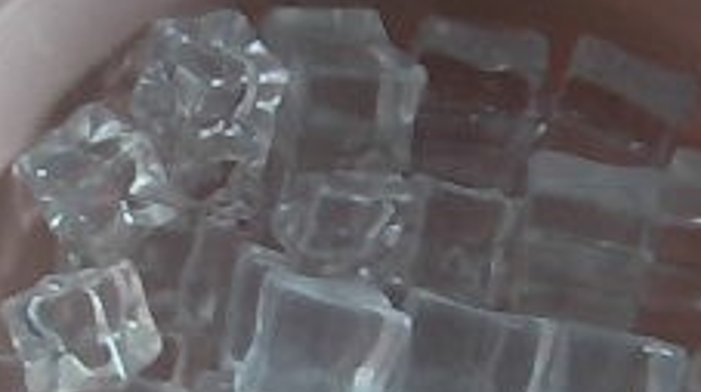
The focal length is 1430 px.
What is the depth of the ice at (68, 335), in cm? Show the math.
Physical size ≈ 2.3 cm
Edges: (18, 354), (146, 306)
Size in the image = √((146 − 18)² + (354 − 306)²) = 137 px
Depth = focal length × physical size ÷ size in the image = 1430 × 2.3 ÷ 137 = 24.0 cm
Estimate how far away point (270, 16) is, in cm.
23.9
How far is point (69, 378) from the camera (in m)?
0.24
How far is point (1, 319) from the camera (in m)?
0.24
